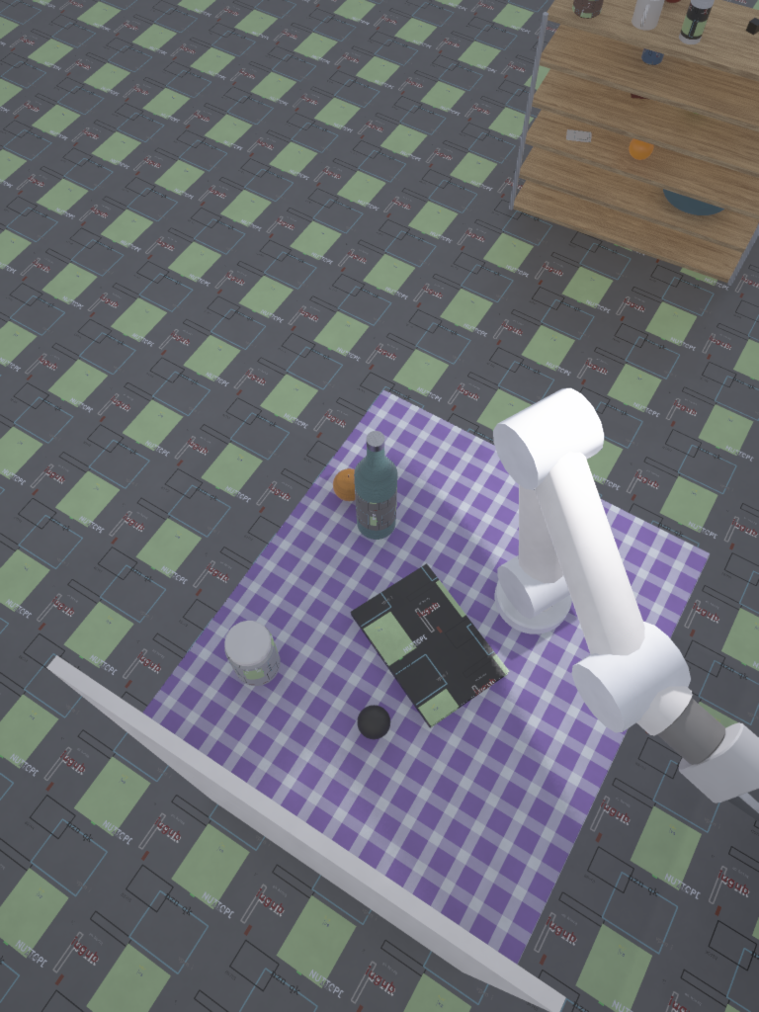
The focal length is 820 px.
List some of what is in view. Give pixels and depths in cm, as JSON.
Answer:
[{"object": "ball", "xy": [374, 721], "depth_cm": 135.6}, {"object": "bottle", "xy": [376, 490], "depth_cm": 140.4}]

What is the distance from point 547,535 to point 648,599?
0.37 metres

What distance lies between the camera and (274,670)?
1.42m

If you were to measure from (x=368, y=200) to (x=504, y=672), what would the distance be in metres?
2.29

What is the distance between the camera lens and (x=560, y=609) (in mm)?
1469

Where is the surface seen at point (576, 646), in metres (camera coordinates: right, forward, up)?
(0.354, 1.473, -0.253)

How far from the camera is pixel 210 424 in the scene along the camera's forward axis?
8.828ft

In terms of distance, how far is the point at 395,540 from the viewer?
1572 mm

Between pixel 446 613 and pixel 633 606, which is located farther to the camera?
pixel 446 613

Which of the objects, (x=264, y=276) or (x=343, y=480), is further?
(x=264, y=276)

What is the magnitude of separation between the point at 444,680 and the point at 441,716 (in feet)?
0.20

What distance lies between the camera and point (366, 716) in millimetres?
1363

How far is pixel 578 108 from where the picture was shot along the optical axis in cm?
272.4

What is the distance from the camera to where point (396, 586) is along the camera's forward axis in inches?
59.45

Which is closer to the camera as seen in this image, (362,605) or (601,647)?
(601,647)

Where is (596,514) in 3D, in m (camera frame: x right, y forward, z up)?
(0.293, 1.107, -0.011)

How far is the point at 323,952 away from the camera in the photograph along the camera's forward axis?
78.18 inches

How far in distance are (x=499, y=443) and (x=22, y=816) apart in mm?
1713
